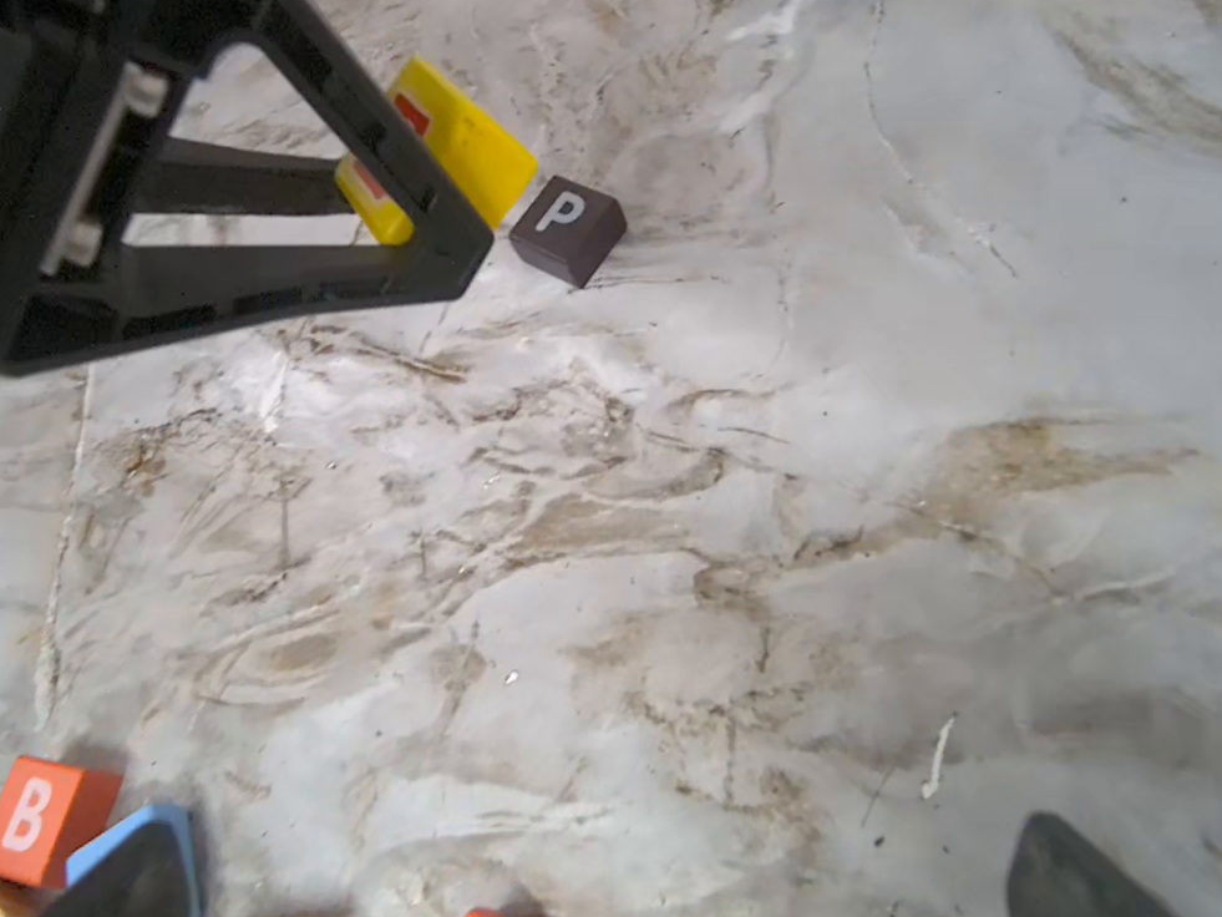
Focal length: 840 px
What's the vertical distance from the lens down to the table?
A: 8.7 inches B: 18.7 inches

A

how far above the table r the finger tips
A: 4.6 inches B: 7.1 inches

A

